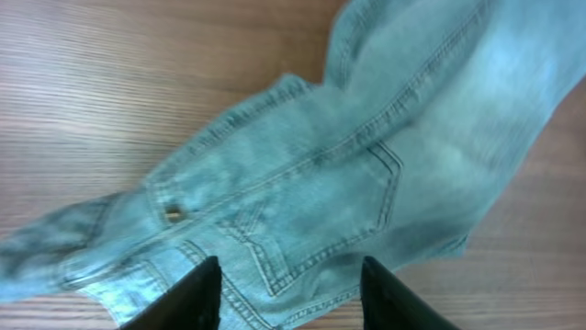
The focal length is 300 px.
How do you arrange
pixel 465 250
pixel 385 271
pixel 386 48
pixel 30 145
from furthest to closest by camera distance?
1. pixel 465 250
2. pixel 386 48
3. pixel 30 145
4. pixel 385 271

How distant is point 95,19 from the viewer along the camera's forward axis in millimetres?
221

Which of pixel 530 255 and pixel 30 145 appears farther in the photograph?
pixel 530 255

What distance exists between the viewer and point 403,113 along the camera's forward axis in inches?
10.46

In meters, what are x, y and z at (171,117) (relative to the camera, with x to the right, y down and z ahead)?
(-0.096, -0.038, 0.235)

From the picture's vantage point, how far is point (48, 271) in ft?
0.669

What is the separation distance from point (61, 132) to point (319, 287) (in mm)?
236

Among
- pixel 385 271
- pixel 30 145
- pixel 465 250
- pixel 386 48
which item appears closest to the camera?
pixel 385 271

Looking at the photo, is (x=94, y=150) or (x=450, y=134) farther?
(x=450, y=134)

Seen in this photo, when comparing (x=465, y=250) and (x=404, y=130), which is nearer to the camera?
(x=404, y=130)

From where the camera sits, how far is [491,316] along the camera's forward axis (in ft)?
1.017

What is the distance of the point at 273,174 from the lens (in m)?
0.237

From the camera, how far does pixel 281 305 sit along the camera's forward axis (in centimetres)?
24.9

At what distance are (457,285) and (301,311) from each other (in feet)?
0.543

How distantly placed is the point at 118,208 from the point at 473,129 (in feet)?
1.049

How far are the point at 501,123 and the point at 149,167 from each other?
32.8 cm

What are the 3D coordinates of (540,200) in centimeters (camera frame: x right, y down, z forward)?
(26.3, 3.8, 31.3)

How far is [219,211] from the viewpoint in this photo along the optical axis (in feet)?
0.759

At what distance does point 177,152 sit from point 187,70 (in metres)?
0.065

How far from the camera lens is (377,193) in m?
0.266

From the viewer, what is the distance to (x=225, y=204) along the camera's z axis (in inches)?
9.12

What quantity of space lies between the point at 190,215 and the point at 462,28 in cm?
28.8

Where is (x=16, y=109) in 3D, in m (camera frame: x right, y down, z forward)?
(-0.200, -0.040, 0.214)
